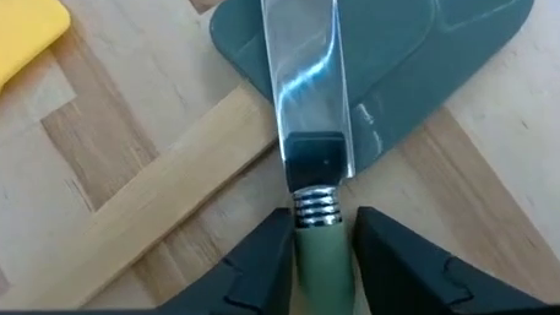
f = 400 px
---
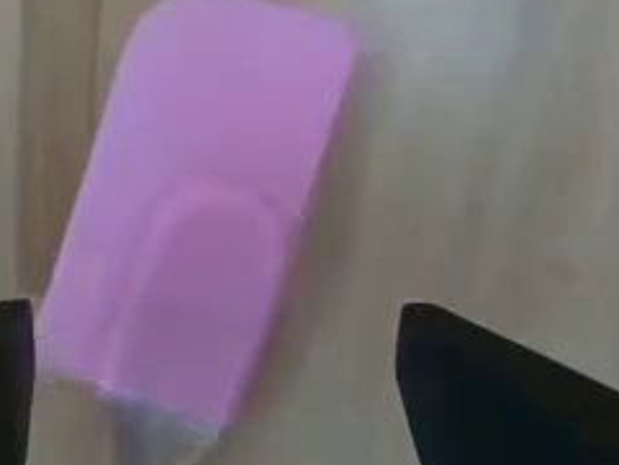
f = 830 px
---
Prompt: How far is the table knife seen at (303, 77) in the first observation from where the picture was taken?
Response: 3.5 inches.

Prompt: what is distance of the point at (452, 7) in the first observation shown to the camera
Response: 3.6 inches.

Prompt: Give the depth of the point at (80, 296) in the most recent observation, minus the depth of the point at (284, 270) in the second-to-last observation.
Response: 1.7 inches.

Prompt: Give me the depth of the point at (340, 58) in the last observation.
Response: 4.7 inches.

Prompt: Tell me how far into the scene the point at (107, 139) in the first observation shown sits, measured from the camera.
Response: 3.7 inches.

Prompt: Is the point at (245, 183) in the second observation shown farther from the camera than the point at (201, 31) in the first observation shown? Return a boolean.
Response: True

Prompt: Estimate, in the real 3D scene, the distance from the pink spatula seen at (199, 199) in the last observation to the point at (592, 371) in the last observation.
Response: 2.5 inches.

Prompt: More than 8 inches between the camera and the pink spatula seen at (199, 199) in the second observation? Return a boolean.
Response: False

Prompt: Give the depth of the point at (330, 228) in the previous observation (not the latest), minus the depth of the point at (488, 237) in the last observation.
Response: -1.6 inches.

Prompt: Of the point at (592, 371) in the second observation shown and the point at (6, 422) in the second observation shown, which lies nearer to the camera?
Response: The point at (6, 422) in the second observation shown.

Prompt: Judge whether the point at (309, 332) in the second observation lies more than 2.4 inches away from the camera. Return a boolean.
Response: True

